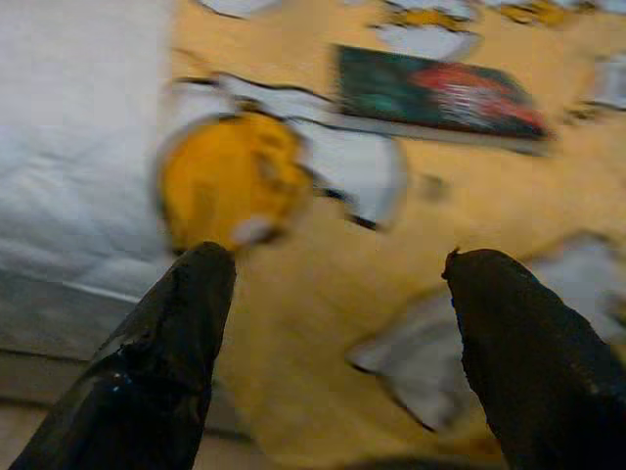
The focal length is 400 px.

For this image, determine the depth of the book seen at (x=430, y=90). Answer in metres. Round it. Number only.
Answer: 0.38
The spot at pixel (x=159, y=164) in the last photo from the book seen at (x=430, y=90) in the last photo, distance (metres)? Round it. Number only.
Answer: 0.26
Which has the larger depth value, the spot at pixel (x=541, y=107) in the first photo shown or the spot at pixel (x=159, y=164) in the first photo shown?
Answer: spot at pixel (x=541, y=107) in the first photo shown
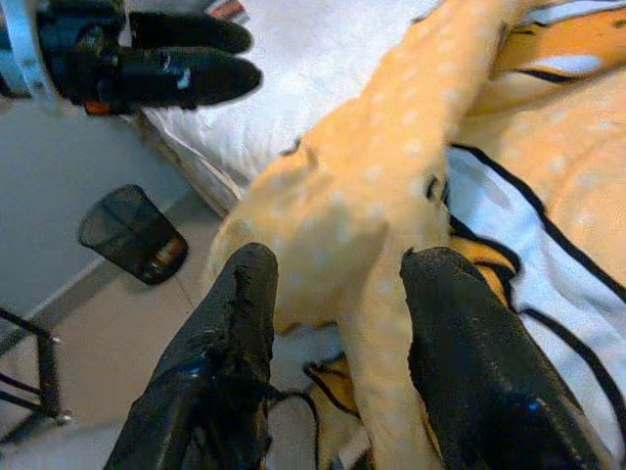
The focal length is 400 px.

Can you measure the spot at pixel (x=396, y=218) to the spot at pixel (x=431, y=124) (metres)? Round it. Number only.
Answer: 0.06
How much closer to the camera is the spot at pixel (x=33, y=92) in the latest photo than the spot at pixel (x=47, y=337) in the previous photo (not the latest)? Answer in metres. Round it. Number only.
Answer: 0.28
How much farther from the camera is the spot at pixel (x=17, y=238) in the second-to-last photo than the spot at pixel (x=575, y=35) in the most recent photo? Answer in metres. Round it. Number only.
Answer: 0.08
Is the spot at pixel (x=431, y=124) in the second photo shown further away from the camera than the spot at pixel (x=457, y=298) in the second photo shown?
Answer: yes
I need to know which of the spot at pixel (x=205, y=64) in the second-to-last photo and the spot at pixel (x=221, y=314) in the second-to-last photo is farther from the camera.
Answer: spot at pixel (x=205, y=64) in the second-to-last photo
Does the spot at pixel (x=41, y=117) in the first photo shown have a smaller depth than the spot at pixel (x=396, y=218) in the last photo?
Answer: no
